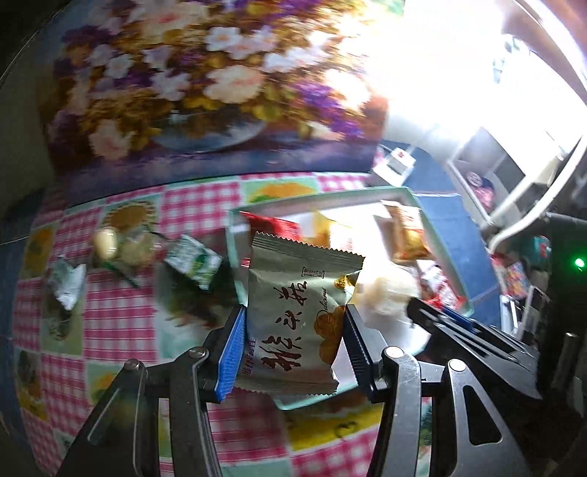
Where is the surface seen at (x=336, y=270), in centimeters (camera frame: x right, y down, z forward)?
(2.4, 1.0, 12.2)

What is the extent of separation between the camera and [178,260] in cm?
23.0

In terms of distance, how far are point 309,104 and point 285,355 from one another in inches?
12.20

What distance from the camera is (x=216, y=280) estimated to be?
0.240m

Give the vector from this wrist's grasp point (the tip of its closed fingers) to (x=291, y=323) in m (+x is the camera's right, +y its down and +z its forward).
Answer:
(-0.001, 0.001, -0.020)

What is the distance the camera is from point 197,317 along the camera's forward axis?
227 mm

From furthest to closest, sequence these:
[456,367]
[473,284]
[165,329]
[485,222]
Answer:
[485,222] > [473,284] > [165,329] > [456,367]

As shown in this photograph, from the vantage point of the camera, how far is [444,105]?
14.41 inches

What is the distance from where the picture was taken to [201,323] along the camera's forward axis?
225 millimetres

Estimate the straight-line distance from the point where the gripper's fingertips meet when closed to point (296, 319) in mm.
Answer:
20

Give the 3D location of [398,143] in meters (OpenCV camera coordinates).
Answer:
(0.261, -0.267, 0.464)

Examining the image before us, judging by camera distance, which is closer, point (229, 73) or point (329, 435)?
point (329, 435)

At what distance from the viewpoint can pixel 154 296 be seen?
9.02 inches

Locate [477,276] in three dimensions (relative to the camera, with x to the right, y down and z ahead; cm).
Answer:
(33.9, 4.4, 30.8)

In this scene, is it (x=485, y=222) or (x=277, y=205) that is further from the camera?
(x=485, y=222)

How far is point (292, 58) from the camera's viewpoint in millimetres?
214

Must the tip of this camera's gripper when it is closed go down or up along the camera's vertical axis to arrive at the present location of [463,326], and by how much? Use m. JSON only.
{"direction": "down", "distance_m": 0.026}

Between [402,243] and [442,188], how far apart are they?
0.257m

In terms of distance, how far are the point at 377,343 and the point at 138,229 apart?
11.50 inches

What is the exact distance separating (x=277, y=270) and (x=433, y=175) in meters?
0.487

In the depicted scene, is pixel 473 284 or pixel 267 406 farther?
pixel 473 284

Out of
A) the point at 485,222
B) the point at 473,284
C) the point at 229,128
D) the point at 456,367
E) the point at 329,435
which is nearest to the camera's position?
the point at 456,367

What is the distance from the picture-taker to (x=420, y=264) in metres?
0.297

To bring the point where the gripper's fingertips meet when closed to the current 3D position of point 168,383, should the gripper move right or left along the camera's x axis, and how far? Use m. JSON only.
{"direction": "left", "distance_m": 0.046}

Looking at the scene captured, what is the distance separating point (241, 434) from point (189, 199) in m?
0.310

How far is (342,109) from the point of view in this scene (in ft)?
0.928

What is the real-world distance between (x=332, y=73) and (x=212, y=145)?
202mm
